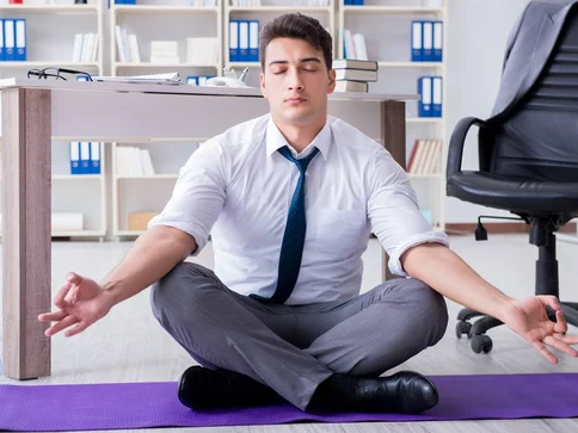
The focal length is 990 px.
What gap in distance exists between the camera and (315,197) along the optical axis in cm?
226

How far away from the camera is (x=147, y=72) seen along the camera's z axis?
6.72m

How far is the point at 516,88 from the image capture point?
330cm

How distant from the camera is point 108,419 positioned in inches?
78.7

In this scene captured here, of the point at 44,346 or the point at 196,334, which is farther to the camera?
the point at 44,346

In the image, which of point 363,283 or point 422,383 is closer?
point 422,383

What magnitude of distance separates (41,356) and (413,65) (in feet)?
15.1

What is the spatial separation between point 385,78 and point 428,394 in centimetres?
508

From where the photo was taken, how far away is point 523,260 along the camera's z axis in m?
5.24

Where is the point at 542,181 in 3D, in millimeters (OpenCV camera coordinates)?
(742, -101, 2894)

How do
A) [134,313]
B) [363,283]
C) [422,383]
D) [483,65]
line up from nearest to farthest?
[422,383] < [134,313] < [363,283] < [483,65]

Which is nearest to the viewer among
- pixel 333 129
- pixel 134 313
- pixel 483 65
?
pixel 333 129

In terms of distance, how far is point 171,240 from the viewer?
204 cm

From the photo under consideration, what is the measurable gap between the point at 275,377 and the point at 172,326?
24 cm

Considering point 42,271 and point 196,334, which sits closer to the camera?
point 196,334

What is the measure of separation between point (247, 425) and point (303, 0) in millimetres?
5044

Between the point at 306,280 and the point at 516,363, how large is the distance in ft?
2.34

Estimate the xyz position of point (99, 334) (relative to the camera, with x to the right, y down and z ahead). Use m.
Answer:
(-0.60, 0.37, 3.13)

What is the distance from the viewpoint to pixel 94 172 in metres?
6.47

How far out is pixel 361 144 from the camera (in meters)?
2.34

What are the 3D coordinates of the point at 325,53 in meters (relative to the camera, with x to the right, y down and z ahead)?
(0.08, -0.37, 2.24)

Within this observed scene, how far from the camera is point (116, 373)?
2.50 metres

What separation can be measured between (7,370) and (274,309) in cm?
73
